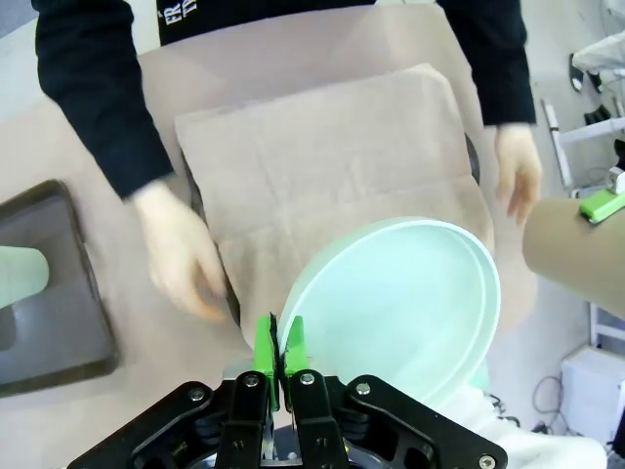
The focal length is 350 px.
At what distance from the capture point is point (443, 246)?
153 mm

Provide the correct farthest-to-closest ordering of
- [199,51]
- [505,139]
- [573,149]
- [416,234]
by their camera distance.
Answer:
[573,149] → [199,51] → [505,139] → [416,234]

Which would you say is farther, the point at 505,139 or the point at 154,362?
the point at 154,362

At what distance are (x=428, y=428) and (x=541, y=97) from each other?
2113 mm

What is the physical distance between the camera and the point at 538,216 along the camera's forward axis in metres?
0.224

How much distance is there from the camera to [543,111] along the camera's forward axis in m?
1.545

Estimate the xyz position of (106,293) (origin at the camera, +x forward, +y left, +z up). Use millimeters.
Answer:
(444, 280, -73)

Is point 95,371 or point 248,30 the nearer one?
point 95,371

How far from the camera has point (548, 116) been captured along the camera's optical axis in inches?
60.52

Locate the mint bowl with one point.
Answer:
(392,313)

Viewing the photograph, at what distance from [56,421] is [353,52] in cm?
76.5

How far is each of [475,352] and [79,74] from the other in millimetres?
388

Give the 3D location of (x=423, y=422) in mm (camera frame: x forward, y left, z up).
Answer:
(88, -33, -51)

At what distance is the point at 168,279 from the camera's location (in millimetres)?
335

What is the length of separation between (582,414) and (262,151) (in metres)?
2.326

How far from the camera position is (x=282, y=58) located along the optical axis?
471 millimetres

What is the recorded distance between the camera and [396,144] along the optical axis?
492mm

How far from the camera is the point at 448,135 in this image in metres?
0.499
